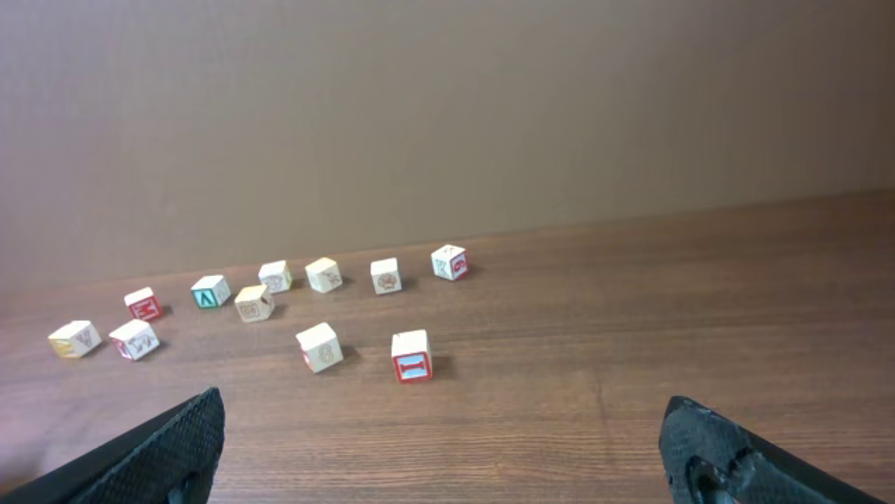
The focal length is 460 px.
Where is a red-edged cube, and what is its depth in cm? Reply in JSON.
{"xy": [141, 301], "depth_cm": 55.5}
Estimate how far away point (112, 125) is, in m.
0.60
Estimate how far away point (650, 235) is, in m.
0.55
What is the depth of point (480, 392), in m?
0.36
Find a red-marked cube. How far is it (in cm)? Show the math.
Position in the image: (411, 354)
Edges: (408, 332), (415, 381)
Size in the image = √((415 - 408)² + (381 - 332)²) = 49 px
Physical size ≈ 4.2 cm
Distance from the camera = focal length · physical size / size in the image = 460 · 4.2 / 49 = 39.4 cm
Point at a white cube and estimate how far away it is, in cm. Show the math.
Position in the image: (322, 350)
Edges: (311, 327), (328, 366)
Size in the image = √((328 - 311)² + (366 - 327)²) = 43 px
Physical size ≈ 3.9 cm
Distance from the camera = focal length · physical size / size in the image = 460 · 3.9 / 43 = 41.7 cm
